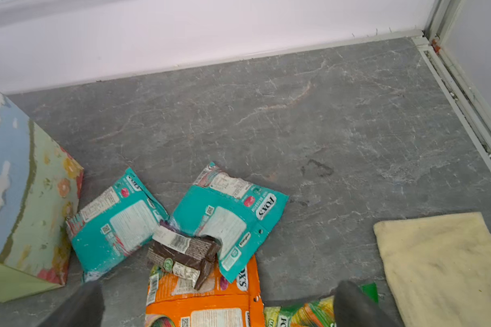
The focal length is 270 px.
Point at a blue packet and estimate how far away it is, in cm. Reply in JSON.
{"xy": [114, 225], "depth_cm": 42.4}
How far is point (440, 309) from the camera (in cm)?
30.3
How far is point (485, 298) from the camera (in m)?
0.304
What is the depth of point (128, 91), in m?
0.676
